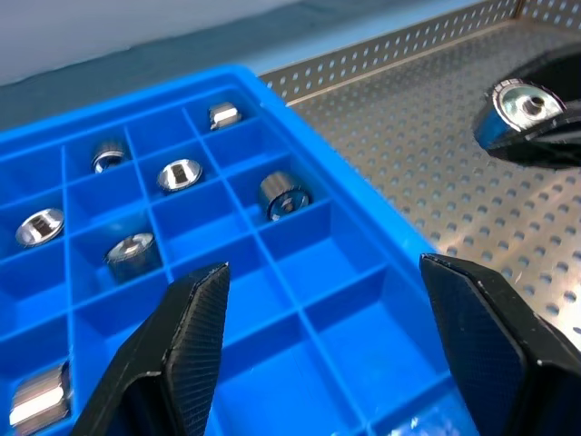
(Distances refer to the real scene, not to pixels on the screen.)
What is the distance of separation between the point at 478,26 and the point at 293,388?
0.53 meters

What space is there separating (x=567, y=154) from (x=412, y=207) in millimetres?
122

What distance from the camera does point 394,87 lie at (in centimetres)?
40.1

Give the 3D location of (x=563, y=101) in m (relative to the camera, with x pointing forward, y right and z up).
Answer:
(0.165, 0.127, 0.055)

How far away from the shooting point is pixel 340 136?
1.094ft

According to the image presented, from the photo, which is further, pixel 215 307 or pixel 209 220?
pixel 209 220

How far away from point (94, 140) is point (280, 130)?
15.1 cm

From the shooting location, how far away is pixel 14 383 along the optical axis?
18.7 cm

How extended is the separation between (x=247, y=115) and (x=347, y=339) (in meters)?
0.21

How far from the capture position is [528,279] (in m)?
0.22

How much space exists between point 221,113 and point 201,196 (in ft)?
0.31

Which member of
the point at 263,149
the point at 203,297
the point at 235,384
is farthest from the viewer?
the point at 263,149

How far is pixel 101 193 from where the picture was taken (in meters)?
0.26

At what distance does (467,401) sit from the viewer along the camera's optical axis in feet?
0.26

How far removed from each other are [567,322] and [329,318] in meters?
0.14

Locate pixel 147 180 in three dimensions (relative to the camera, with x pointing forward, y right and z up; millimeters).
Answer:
(267, -107, 29)

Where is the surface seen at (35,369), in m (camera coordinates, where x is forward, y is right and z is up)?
(0.190, -0.137, -0.081)

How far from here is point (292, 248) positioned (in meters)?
0.23

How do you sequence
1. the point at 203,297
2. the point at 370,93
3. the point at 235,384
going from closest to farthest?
the point at 203,297 < the point at 235,384 < the point at 370,93

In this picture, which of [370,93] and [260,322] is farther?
[370,93]

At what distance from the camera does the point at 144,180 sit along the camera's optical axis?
0.868 ft

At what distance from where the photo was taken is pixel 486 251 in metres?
0.24

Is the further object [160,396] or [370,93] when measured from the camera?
[370,93]
